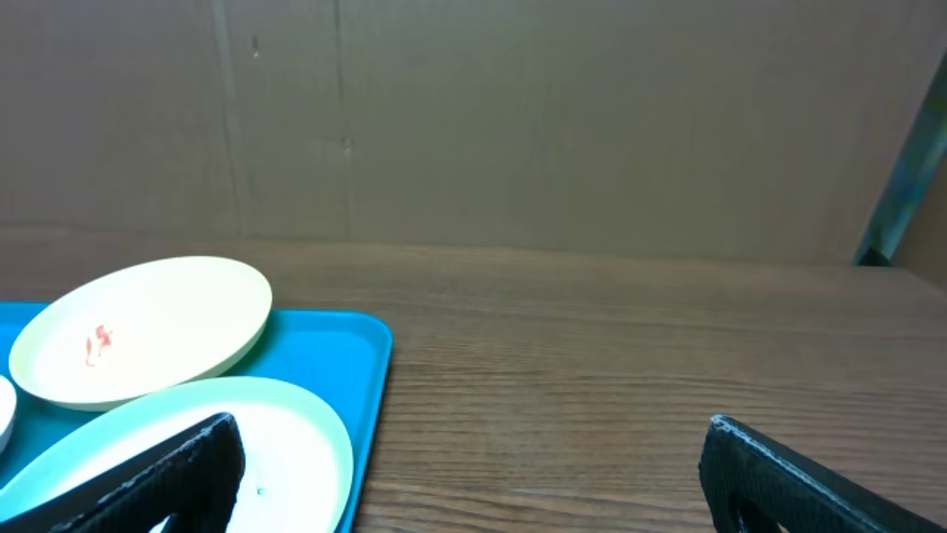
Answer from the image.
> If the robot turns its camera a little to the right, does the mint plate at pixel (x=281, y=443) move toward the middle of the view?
no
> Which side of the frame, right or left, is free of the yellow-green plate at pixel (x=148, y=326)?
right
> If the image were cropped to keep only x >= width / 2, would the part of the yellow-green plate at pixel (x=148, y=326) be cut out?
yes
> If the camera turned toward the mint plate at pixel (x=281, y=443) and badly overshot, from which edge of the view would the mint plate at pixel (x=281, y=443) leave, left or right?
right
